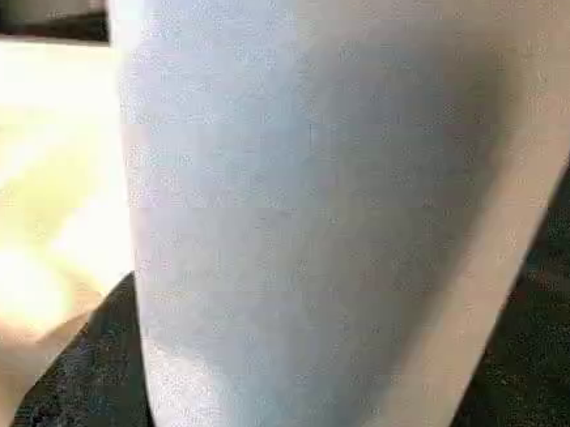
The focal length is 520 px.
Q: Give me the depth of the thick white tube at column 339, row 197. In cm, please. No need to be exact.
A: Roughly 5 centimeters.
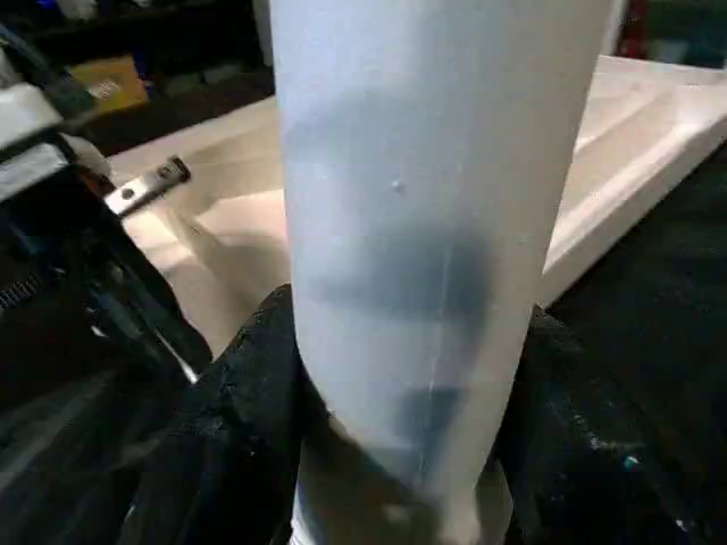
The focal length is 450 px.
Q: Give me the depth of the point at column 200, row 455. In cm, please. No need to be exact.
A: Roughly 6 centimeters.
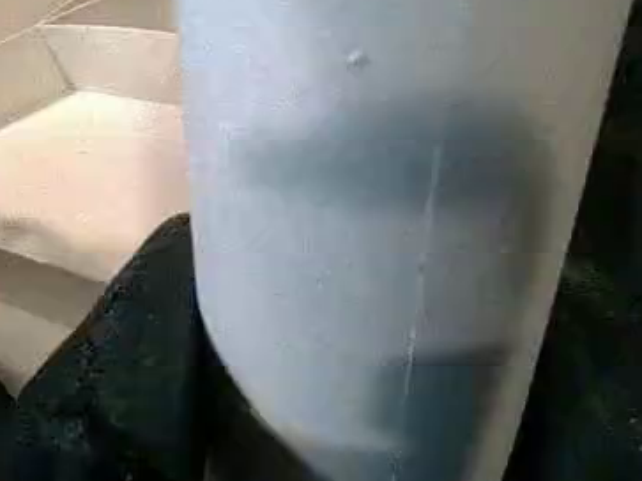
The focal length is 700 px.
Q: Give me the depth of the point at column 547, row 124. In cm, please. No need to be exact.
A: Roughly 6 centimeters.
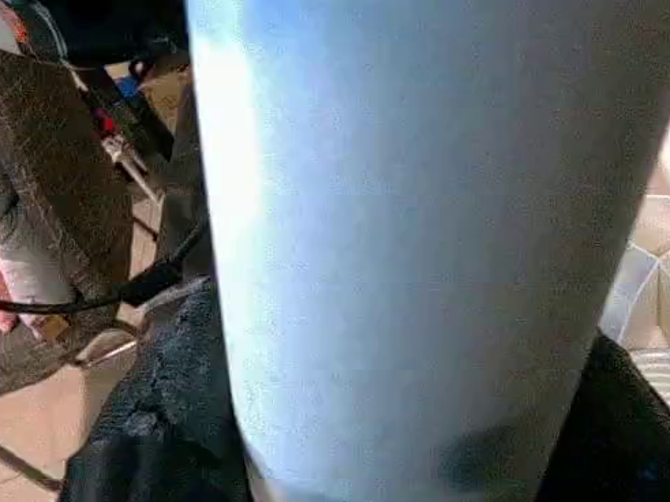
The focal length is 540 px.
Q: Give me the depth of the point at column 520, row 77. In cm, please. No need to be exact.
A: Roughly 4 centimeters.
